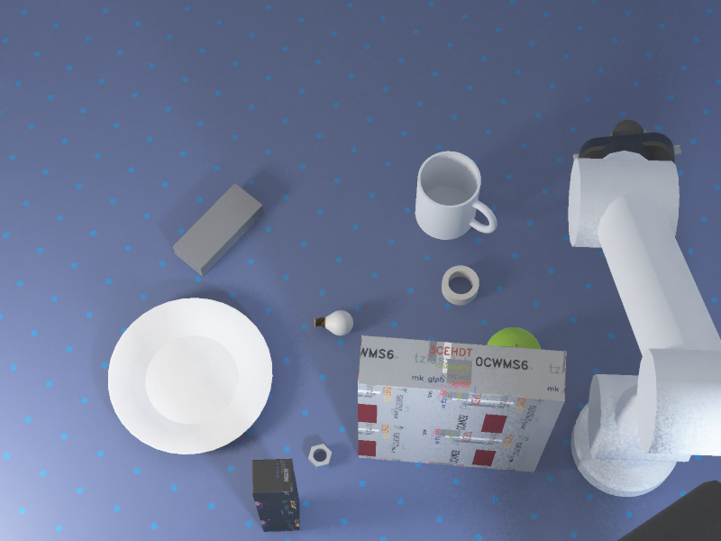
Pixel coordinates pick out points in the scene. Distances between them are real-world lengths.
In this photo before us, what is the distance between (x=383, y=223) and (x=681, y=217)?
0.39 meters

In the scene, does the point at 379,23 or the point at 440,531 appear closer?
the point at 440,531

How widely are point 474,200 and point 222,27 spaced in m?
0.46

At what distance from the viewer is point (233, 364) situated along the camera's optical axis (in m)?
1.76

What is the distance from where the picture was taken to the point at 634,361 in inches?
69.43

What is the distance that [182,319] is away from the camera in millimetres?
1773

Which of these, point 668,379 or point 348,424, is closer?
point 668,379

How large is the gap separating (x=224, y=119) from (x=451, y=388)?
2.032ft

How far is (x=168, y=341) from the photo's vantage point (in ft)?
5.81

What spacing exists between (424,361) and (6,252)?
25.54 inches

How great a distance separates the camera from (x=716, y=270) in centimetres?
181.1

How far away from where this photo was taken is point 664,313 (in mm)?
1351

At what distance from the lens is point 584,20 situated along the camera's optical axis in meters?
1.96

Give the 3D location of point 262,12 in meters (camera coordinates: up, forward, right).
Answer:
(0.361, 1.965, -0.137)

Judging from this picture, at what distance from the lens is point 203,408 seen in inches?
68.37

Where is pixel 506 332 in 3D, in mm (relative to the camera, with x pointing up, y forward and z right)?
(-75, 1718, 178)

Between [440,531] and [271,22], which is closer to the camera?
[440,531]
